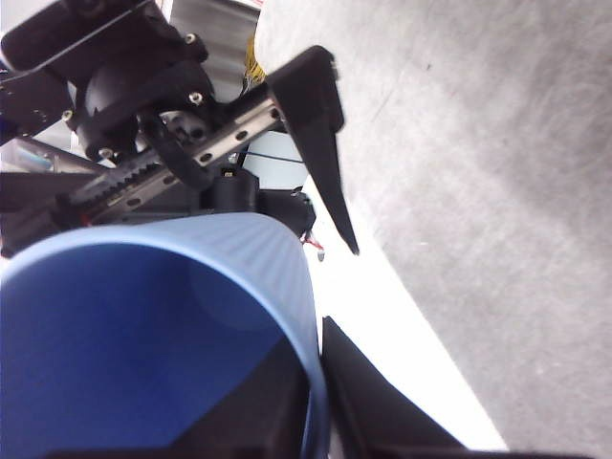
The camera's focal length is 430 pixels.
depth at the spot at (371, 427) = 0.07 m
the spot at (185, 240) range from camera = 0.08 m
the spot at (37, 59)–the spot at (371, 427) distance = 0.20 m
